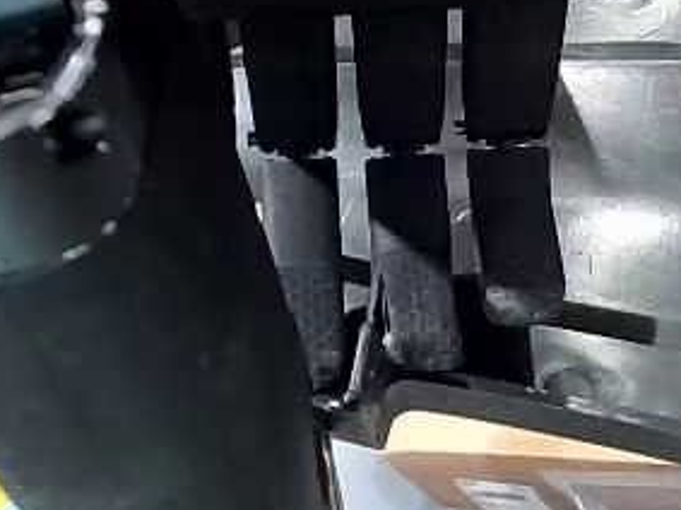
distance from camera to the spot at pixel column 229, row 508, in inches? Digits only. 3.0
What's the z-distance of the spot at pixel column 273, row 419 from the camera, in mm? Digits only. 78
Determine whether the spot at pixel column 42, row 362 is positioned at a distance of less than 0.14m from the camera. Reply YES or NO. YES
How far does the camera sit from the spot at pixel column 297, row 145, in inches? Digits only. 5.1
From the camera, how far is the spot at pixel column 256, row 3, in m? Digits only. 0.079
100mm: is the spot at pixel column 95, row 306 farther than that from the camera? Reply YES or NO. NO
